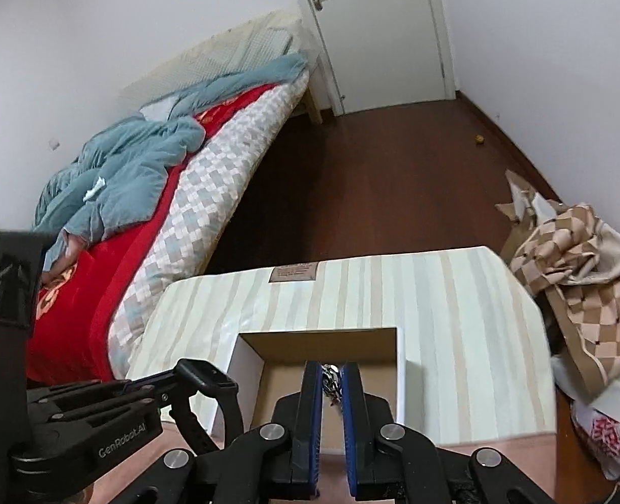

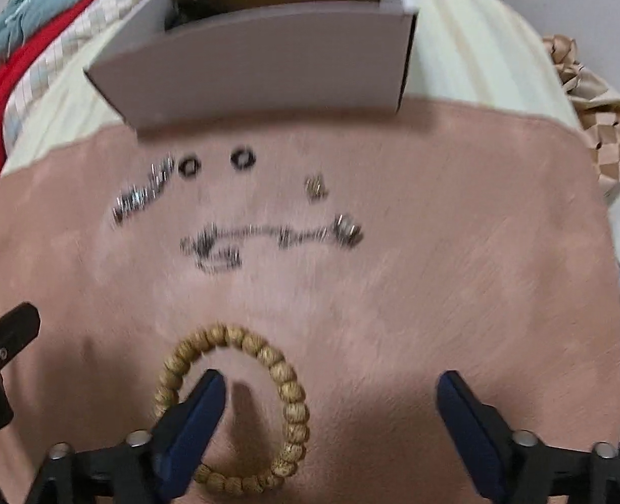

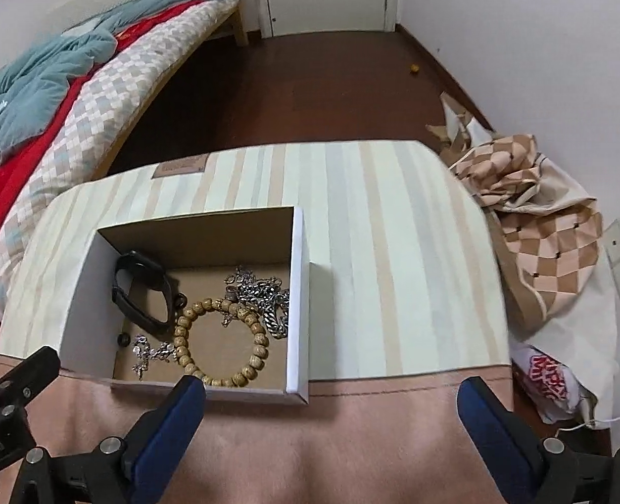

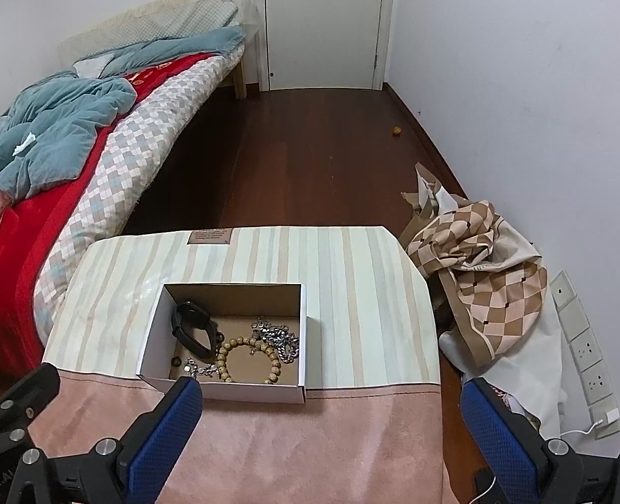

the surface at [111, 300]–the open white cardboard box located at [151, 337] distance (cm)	17.1
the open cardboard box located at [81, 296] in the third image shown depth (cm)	19.0
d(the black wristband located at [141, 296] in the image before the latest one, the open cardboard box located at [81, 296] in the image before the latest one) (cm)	6.7
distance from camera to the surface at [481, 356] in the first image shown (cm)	28.2
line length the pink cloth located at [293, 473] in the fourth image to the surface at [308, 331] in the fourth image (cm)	17.5
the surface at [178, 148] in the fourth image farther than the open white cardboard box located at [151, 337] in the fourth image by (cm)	127.2
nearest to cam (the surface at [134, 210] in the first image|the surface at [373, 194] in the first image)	surface at [134, 210] in the first image
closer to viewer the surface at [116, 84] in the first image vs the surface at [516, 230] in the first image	surface at [516, 230] in the first image
